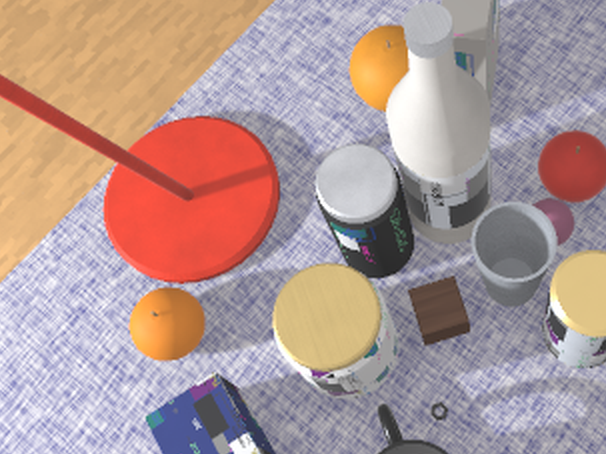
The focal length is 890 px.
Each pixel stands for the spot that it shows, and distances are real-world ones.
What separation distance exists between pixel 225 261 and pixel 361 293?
0.594 ft

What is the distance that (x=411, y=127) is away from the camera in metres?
0.615

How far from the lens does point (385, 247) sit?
722 millimetres

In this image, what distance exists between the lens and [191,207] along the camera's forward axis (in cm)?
83.9

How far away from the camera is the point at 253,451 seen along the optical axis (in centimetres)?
69.5

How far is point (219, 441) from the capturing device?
70.3 cm

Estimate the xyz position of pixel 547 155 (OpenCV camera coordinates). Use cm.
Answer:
(21.1, -6.2, 75.5)

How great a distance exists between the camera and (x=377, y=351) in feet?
2.216

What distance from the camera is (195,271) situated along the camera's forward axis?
816 mm

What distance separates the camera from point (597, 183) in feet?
2.435

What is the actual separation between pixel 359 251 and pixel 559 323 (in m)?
0.171

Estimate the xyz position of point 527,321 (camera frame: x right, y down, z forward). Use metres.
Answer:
(0.193, 0.081, 0.759)
